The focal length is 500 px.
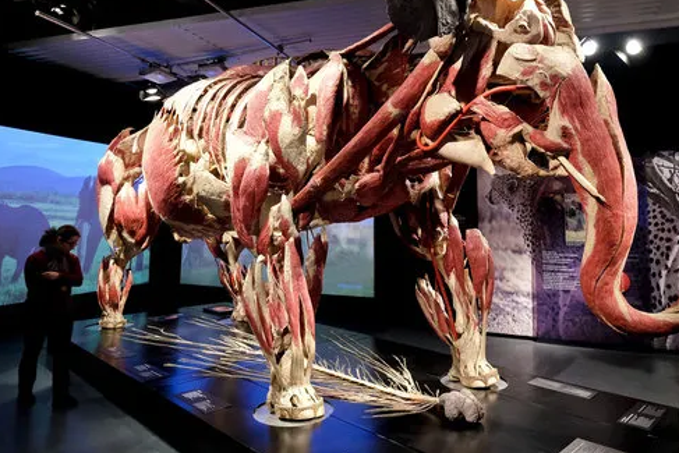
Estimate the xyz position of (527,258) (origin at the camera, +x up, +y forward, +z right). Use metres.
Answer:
(-0.36, 5.48, 2.11)

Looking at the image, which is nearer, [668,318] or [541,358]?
[668,318]

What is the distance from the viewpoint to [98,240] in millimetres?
7358

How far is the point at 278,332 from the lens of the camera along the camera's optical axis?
244 cm

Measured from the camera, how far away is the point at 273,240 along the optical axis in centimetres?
242

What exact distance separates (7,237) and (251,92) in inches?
196

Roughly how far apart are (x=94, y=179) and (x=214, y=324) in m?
3.20

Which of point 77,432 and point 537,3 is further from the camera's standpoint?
point 77,432

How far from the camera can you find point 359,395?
2769mm

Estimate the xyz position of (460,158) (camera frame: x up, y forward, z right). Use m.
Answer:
(0.25, 1.81, 0.45)

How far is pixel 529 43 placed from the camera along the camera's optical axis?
1.56 meters

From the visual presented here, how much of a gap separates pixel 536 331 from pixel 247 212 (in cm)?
420

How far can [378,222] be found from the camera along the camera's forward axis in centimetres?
663

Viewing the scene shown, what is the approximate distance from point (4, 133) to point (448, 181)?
5.49 meters

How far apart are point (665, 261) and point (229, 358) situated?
4.27 metres

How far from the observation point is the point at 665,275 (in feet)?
15.9

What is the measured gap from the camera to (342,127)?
7.99ft

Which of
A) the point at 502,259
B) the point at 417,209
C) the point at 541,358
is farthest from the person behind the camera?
the point at 502,259

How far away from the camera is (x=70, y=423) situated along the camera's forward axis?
3.42 meters

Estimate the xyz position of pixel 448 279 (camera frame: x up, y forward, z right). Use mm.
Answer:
(-312, 2942, 648)

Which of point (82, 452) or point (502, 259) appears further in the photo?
point (502, 259)

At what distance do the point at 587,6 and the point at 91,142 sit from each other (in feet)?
20.5

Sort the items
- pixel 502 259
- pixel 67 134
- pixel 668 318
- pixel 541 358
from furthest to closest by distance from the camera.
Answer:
pixel 67 134 > pixel 502 259 > pixel 541 358 > pixel 668 318
